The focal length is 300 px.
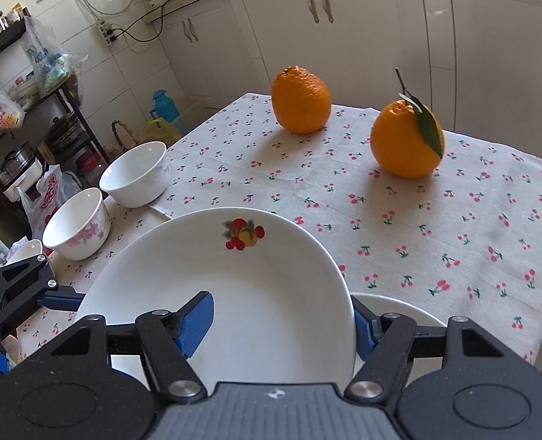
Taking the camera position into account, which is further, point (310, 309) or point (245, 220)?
point (245, 220)

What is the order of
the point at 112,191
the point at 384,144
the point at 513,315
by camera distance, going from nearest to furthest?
1. the point at 513,315
2. the point at 384,144
3. the point at 112,191

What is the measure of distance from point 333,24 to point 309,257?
105.6 centimetres

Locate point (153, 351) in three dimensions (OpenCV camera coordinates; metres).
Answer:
(-0.030, 0.033, 0.070)

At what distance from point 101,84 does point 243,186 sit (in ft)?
5.560

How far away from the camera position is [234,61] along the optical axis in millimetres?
1394

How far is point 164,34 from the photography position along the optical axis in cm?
156.5

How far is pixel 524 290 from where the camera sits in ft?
0.609

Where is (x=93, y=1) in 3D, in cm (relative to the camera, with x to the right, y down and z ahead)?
(-104.0, -128.1, 123.4)

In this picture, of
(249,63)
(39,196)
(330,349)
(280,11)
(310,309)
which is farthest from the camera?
(249,63)

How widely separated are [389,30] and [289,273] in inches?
37.95

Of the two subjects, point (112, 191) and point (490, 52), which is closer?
point (112, 191)

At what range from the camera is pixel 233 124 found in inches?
19.91

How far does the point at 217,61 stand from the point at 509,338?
1672 mm

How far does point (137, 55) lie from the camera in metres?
1.587

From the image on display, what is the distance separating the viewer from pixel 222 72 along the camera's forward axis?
151.5 centimetres

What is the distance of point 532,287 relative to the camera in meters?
0.184

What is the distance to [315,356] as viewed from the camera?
0.407 feet

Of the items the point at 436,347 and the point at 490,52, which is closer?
the point at 436,347

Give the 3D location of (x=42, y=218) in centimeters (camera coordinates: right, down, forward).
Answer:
(-103.7, -1.3, 112.3)

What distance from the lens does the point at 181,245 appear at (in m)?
0.189

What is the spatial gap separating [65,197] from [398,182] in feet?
4.395

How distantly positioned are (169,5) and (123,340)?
70.11 inches
